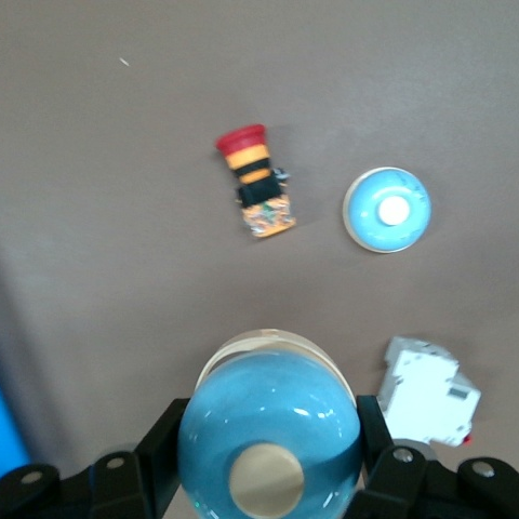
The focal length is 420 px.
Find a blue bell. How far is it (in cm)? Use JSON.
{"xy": [269, 430], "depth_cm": 11.7}
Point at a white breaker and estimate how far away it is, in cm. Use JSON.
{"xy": [427, 395], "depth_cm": 30.6}
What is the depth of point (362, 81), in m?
0.314
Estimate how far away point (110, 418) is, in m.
0.353
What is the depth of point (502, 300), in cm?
33.3
